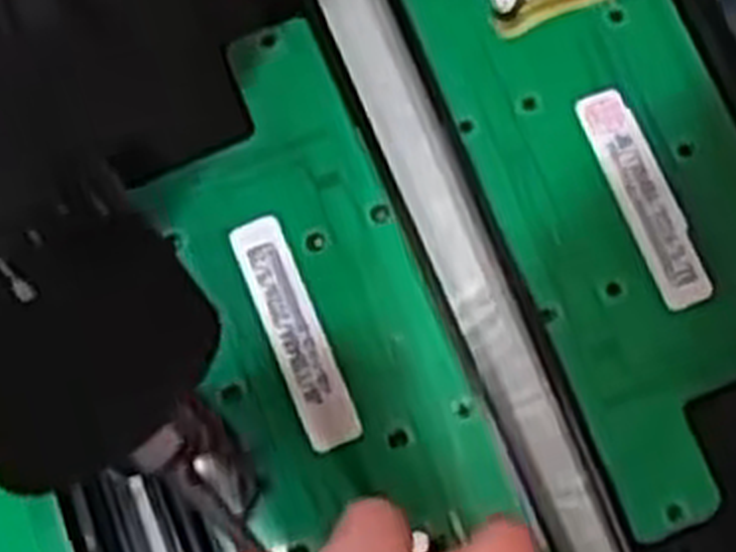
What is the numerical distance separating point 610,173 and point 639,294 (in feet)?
0.087

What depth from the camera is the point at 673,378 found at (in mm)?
266

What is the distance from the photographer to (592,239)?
0.277m

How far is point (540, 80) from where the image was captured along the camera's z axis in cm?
28.7

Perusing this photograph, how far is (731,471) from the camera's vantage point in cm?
27.0

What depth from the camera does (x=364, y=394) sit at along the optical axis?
0.911ft

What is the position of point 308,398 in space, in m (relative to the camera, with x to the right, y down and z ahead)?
(-0.011, 0.024, 0.278)

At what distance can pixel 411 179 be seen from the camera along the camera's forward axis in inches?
11.69

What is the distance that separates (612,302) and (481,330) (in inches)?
1.17

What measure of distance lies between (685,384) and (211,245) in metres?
0.099

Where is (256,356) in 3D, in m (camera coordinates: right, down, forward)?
(-0.021, 0.016, 0.281)

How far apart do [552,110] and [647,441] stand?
0.072 m

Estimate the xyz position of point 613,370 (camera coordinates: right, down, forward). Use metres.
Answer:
(0.048, 0.018, 0.268)

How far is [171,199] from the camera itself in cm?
29.4

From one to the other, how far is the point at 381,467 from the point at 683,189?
82 millimetres

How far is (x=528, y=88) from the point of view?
287mm

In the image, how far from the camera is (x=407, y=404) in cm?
27.5
